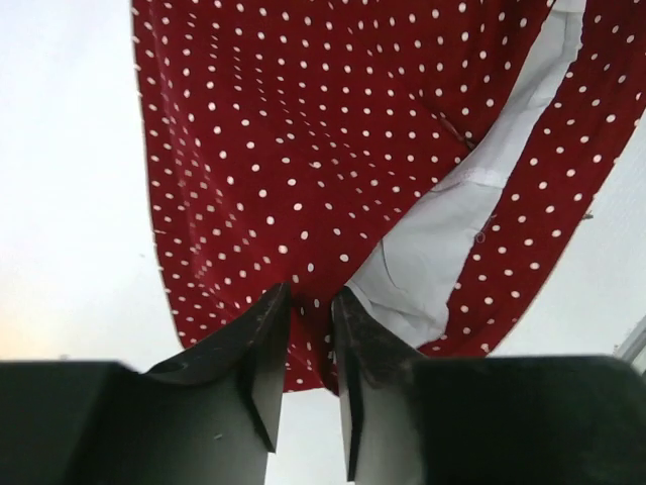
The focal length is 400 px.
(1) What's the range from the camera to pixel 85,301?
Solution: 29.9 cm
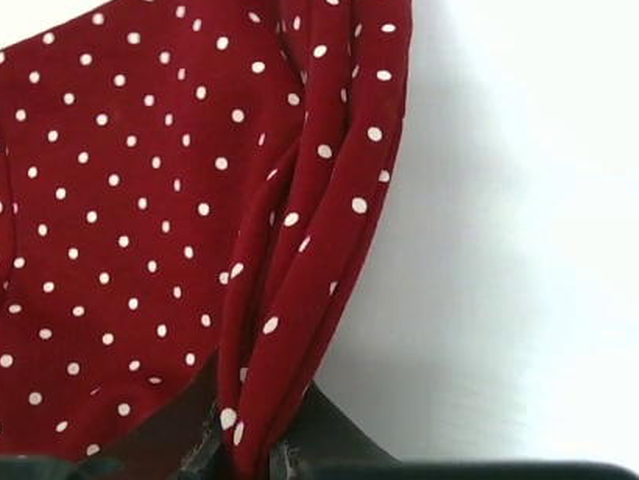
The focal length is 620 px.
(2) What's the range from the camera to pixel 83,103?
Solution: 18.4 cm
